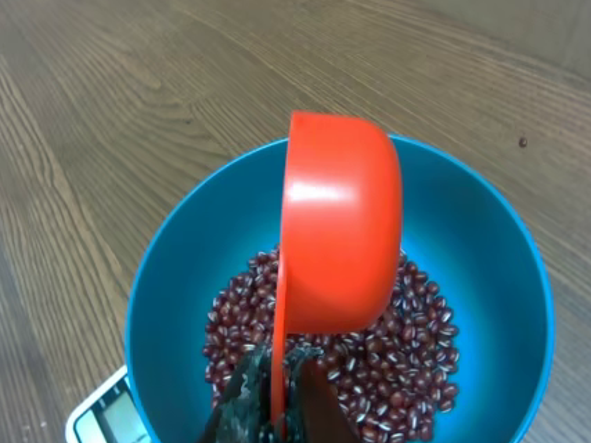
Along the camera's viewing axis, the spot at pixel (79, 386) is 28.4 centimetres out.
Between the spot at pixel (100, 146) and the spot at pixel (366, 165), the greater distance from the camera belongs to the spot at pixel (100, 146).
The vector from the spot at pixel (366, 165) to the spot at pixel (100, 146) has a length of 36.6 centimetres.
